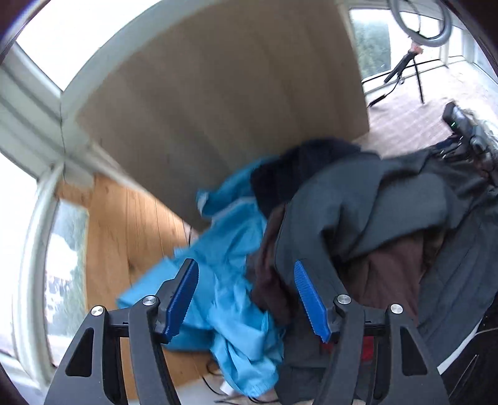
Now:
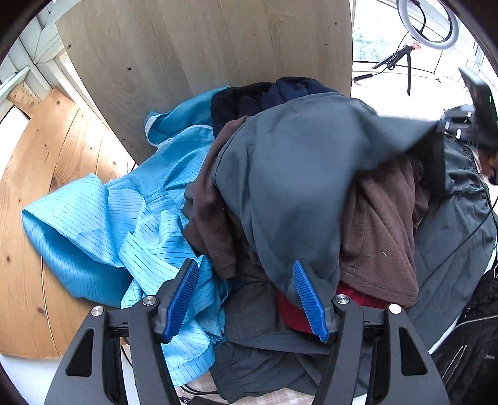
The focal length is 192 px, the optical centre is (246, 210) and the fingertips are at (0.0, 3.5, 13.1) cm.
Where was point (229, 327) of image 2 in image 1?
[287, 355]
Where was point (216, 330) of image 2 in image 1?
[279, 358]
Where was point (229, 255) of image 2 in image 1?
[285, 309]
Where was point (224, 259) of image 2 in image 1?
[281, 313]
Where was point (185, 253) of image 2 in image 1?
[255, 312]
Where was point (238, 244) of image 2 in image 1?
[291, 299]
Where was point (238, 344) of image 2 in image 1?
[294, 366]
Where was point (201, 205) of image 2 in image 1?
[263, 281]
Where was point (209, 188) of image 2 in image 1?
[267, 268]
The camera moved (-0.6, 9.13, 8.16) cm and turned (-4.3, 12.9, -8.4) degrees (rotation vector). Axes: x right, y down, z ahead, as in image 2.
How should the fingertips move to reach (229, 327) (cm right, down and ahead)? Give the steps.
Match in image 1: (287, 355)
Lens distortion: too large to triangulate
Depth by eye ≈ 22.7 cm
Right of the camera ≈ -2.4 cm
Down from the camera ≈ 16.0 cm
From the fingertips = (right, down, depth) − fingertips = (-2.4, 16.0, 22.7) − (0.0, 3.5, 13.1) = (-2.4, 12.5, 9.6) cm
Between the fingers? no
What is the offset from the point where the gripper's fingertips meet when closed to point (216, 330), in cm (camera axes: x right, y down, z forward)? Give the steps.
Match in image 1: (279, 358)
Lens distortion: too large to triangulate
Depth by eye ≈ 21.2 cm
Right of the camera ≈ -3.9 cm
Down from the camera ≈ 15.6 cm
From the fingertips = (right, down, depth) − fingertips = (-3.9, 15.6, 21.2) − (0.0, 3.5, 13.1) = (-3.9, 12.1, 8.1) cm
Between the fingers? no
